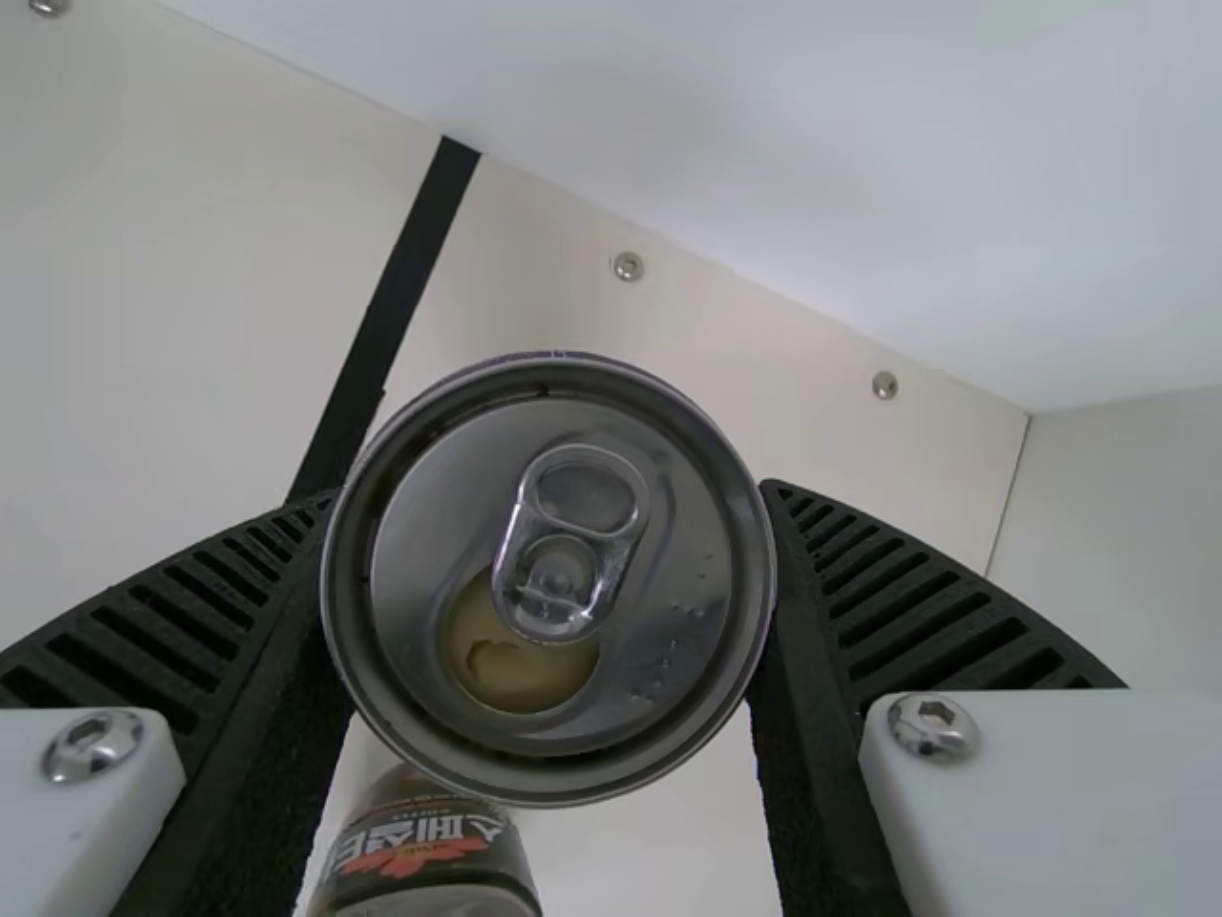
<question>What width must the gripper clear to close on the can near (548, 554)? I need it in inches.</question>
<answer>roughly 2.1 in</answer>
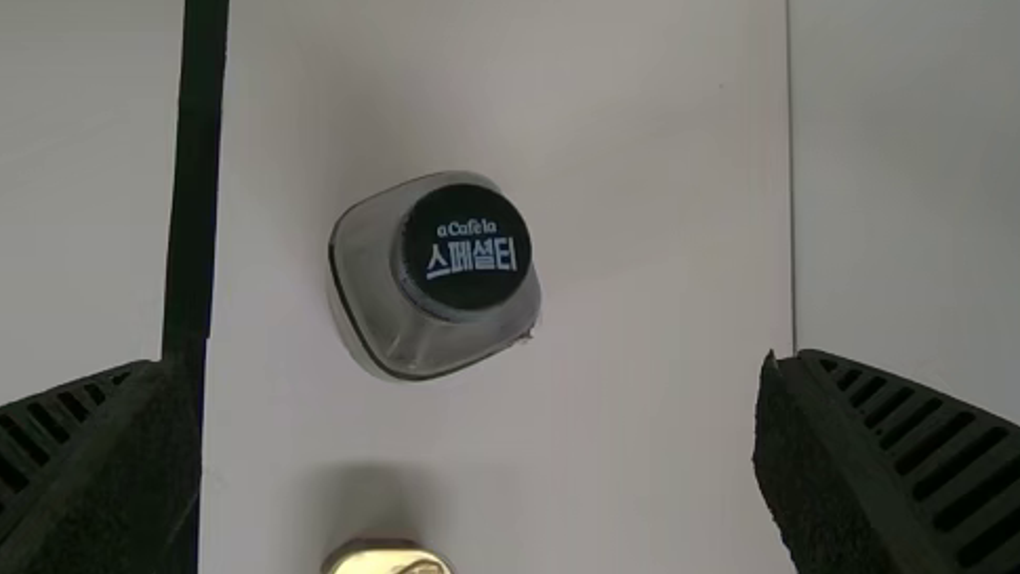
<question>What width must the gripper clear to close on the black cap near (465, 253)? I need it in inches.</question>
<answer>roughly 1.5 in</answer>
